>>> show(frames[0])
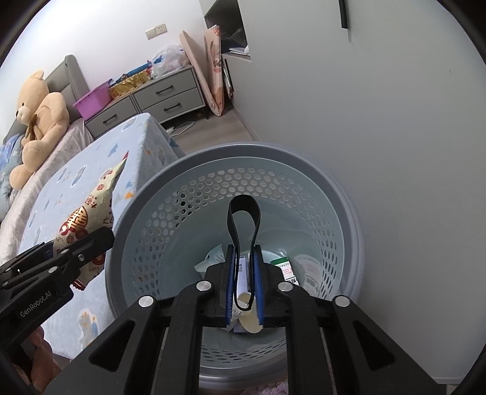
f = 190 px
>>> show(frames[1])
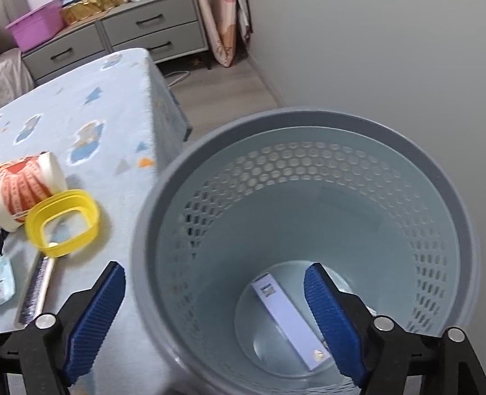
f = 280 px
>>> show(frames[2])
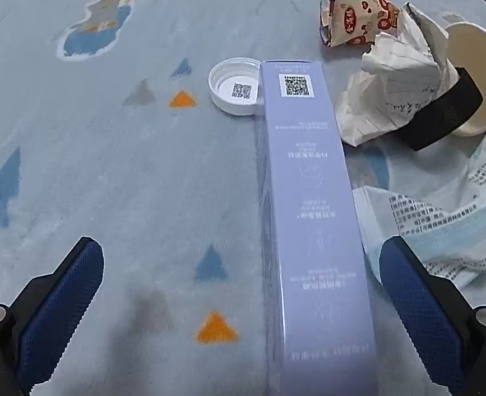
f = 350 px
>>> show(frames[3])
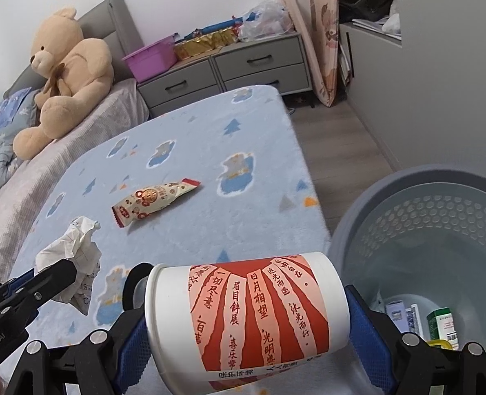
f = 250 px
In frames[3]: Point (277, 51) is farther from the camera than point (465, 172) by 939 mm.
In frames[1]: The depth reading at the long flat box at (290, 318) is 340 mm.
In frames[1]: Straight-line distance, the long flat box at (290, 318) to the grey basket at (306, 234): 117 mm.
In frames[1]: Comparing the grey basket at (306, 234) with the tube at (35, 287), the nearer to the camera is the tube.
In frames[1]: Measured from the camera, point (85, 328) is 68 mm away.
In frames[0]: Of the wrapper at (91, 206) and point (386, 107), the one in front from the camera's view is the wrapper at (91, 206).
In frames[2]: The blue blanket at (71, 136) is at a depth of 185 mm.
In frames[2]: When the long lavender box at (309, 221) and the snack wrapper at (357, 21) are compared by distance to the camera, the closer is the long lavender box.
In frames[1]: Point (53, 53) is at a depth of 998 mm.
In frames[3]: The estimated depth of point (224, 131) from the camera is 449 mm.
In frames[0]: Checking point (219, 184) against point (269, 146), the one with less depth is point (269, 146).
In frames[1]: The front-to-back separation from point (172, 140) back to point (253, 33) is 670 mm.
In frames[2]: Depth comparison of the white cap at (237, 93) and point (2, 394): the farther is the white cap at (237, 93).
